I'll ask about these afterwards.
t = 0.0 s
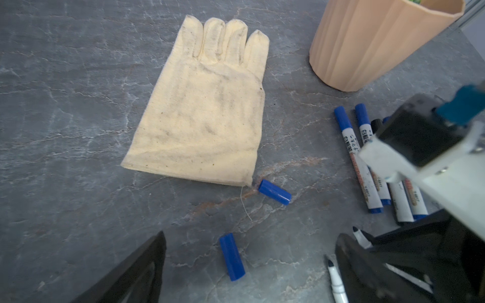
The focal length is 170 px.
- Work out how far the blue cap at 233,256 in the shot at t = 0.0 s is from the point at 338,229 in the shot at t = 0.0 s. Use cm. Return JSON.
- {"value_cm": 12.1}
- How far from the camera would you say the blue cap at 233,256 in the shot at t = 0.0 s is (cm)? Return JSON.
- {"value_cm": 15.1}
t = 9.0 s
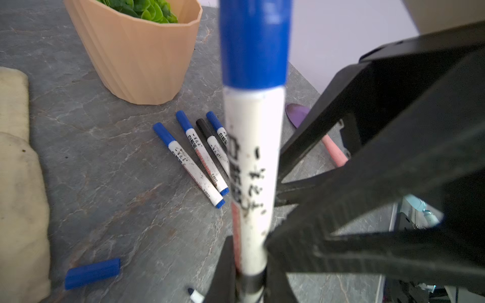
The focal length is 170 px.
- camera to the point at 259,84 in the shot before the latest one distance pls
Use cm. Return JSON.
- {"value_cm": 23.1}
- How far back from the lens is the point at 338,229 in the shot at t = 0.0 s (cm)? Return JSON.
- {"value_cm": 18.9}
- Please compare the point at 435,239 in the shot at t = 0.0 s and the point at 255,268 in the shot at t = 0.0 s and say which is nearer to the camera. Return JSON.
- {"value": "point at 435,239 in the shot at t = 0.0 s"}
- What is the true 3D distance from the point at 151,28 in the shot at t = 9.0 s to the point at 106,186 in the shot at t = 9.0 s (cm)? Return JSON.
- {"value_cm": 15.8}
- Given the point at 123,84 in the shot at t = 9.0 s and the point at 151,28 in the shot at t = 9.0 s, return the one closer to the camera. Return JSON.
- {"value": "point at 151,28 in the shot at t = 9.0 s"}
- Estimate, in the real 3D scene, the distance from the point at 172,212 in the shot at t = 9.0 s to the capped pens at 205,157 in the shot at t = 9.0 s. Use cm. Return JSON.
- {"value_cm": 7.6}
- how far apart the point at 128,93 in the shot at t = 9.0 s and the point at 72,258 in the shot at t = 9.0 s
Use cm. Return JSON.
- {"value_cm": 17.4}
